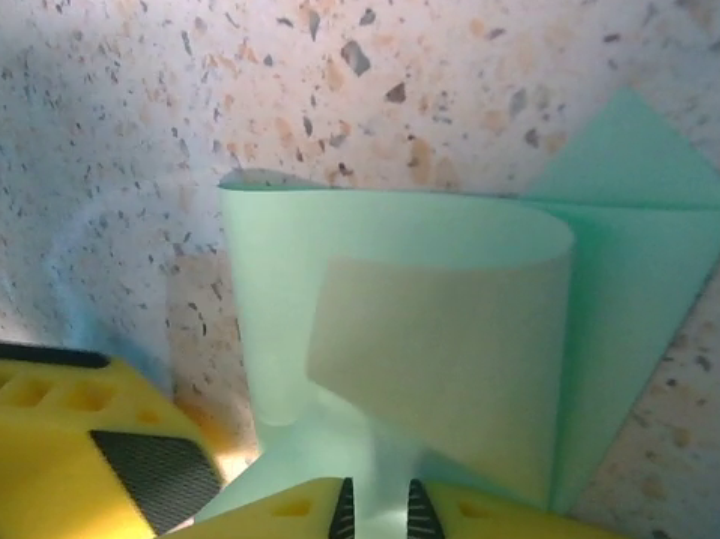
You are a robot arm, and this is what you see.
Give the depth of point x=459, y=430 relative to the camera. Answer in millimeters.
About 78mm
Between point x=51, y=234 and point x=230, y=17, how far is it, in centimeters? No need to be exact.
About 10cm
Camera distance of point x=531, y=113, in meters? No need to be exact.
About 0.06m
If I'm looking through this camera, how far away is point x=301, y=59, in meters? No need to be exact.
About 0.08m
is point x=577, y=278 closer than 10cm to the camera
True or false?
True
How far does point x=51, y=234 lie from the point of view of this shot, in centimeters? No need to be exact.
About 16cm
